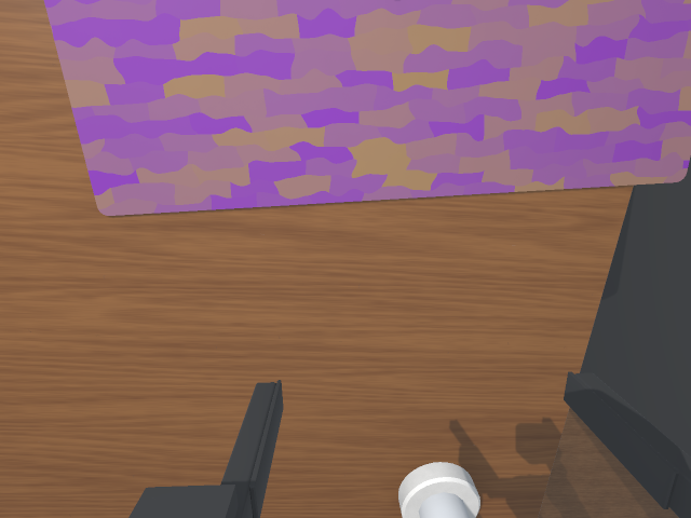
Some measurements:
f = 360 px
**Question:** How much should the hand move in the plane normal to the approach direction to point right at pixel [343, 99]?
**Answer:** 2.0 centimeters to the left and 10.8 centimeters up.

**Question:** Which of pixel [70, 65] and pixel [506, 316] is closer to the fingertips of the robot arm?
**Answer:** Pixel [506, 316] is nearest.

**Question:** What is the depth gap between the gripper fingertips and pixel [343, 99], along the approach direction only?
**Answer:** 22.8 centimeters or so.

